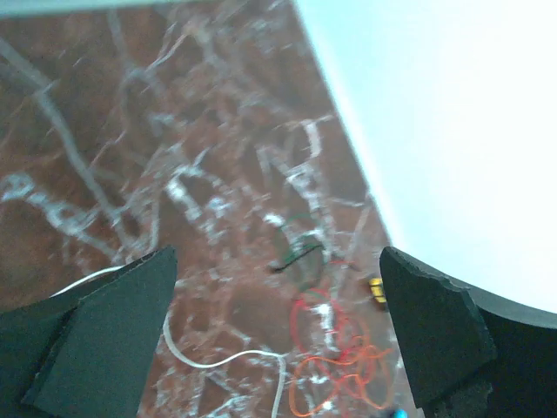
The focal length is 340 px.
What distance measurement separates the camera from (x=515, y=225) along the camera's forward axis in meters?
0.62

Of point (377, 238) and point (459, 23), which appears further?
point (377, 238)

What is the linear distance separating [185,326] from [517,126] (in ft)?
1.89

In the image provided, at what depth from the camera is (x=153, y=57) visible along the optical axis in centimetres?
36.7

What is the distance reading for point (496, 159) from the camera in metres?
0.58

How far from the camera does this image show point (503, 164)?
0.58 meters

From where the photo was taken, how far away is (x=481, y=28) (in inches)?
19.87

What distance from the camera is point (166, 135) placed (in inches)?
14.36

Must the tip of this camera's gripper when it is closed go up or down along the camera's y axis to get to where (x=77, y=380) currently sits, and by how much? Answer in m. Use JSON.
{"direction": "down", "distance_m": 0.021}

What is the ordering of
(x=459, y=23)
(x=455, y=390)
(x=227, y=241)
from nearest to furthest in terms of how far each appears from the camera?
(x=455, y=390) < (x=227, y=241) < (x=459, y=23)

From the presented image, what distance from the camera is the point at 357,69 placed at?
0.63m

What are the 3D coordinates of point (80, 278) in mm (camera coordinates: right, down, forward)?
(-166, 57, 282)

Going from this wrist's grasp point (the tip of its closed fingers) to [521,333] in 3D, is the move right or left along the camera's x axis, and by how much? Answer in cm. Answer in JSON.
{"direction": "right", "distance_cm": 5.1}

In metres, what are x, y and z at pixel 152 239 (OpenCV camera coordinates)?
(-0.125, 0.029, 0.335)

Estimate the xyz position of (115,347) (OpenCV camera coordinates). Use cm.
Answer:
(-4.6, 3.9, 9.5)

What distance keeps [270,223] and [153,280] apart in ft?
1.12

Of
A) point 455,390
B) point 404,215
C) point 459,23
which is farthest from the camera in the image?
point 404,215

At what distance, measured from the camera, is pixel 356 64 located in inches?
24.48

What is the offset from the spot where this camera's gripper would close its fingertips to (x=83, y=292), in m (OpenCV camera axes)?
(-0.048, 0.005, -0.057)

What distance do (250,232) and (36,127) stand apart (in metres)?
0.24

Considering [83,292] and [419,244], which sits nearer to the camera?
[83,292]

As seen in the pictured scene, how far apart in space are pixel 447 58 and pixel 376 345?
19.95 inches

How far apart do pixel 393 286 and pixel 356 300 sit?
0.49m

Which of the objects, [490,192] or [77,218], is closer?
[77,218]

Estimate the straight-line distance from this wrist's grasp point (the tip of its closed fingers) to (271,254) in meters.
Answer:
0.31

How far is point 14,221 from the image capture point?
25.5 cm
